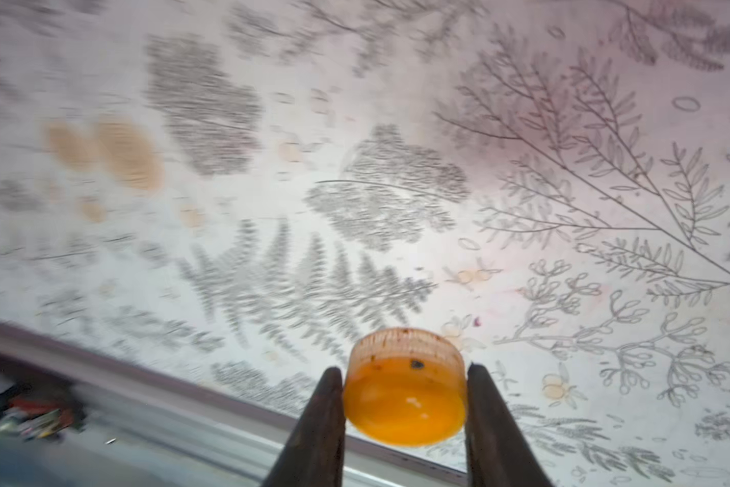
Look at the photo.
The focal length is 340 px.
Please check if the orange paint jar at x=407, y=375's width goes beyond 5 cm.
no
